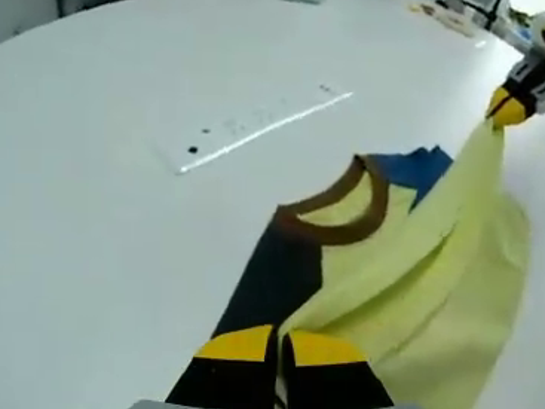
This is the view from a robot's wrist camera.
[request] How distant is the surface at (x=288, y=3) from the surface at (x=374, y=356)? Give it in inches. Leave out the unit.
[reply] 32.0
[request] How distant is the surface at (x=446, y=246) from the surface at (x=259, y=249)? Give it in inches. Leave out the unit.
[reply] 6.9
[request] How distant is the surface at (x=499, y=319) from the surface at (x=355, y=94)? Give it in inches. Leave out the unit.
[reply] 14.2
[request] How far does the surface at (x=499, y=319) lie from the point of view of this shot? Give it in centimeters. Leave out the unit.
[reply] 23.4
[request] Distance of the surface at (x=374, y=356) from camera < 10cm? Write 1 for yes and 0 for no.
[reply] 0
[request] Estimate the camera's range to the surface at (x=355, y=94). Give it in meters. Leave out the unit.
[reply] 0.441
